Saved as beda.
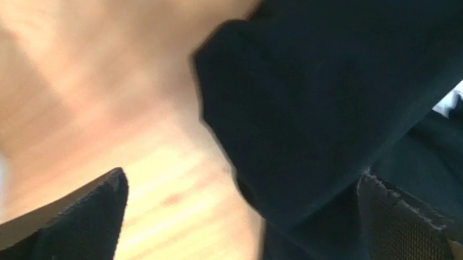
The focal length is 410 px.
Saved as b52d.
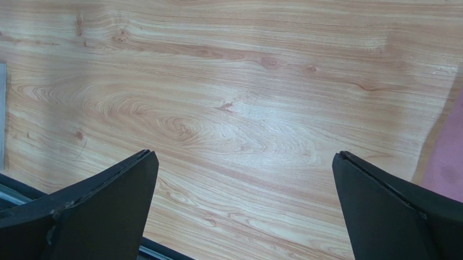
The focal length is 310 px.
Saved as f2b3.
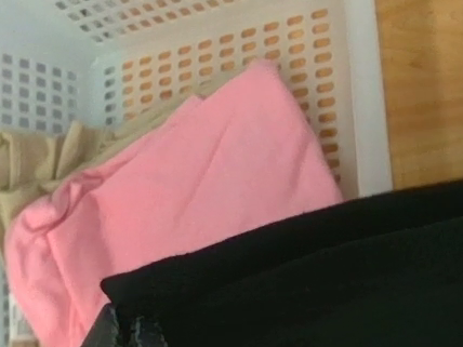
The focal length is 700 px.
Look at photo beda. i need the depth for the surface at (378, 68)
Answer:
About 16.7 centimetres.
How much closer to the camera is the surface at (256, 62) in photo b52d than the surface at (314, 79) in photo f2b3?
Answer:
9.4 centimetres.
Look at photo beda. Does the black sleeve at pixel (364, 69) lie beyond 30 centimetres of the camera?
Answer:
Nope.
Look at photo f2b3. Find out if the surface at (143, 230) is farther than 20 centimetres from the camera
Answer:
Yep.
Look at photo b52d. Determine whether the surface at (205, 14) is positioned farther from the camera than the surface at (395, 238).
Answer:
Yep.
